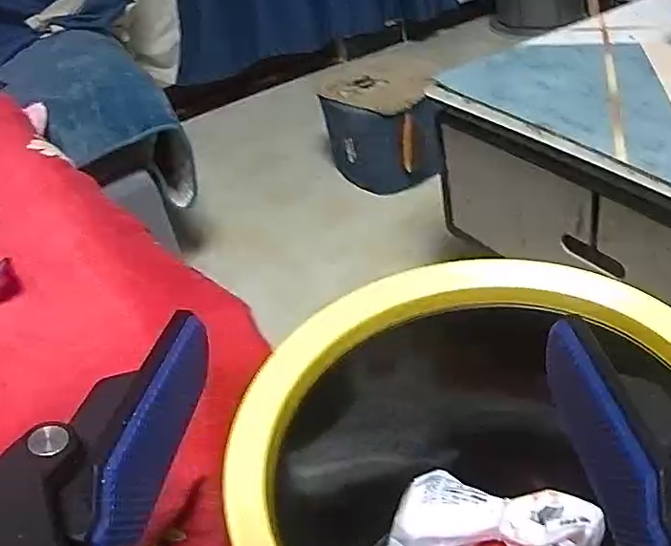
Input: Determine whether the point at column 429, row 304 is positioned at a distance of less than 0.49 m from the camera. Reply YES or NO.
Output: YES
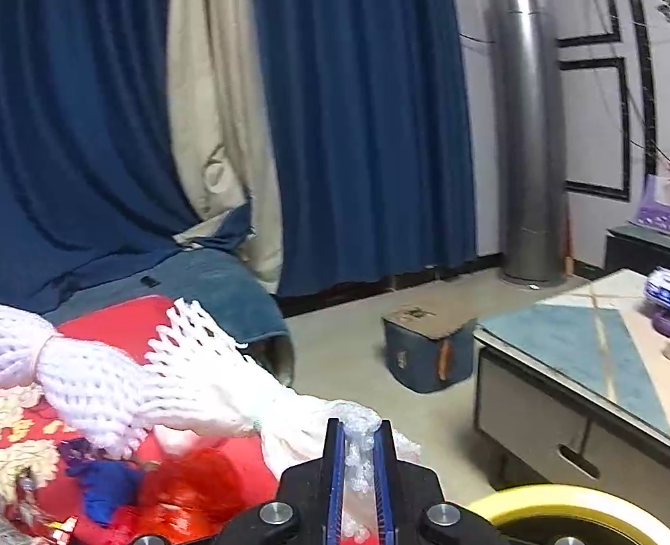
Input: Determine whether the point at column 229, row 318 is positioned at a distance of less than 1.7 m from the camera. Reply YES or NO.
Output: YES
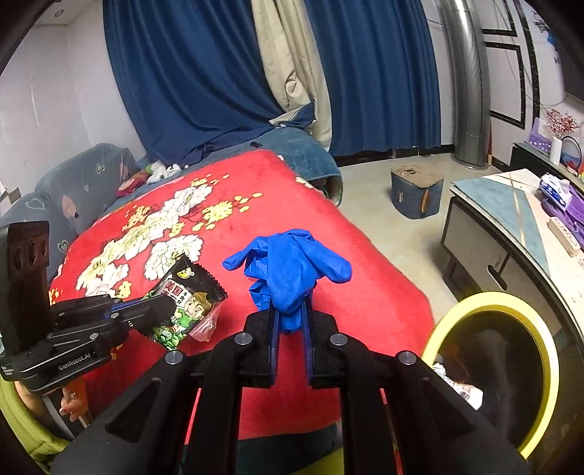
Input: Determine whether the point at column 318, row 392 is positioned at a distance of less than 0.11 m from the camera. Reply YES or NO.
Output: NO
